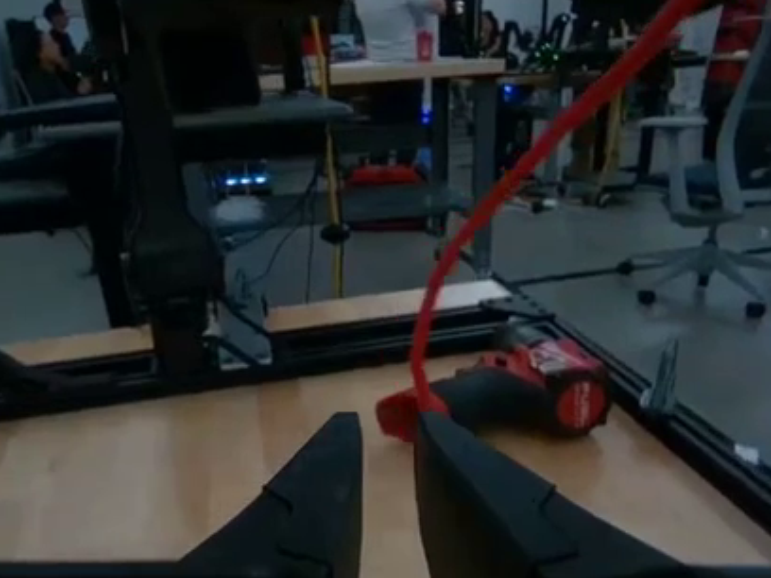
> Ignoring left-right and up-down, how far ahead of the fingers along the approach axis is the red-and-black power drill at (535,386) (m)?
Roughly 0.327 metres.
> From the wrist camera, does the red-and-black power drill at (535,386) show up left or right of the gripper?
For the red-and-black power drill at (535,386), it's right.
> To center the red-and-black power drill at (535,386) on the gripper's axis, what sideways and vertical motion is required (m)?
You'd move 0.146 metres right and 0.147 metres down.
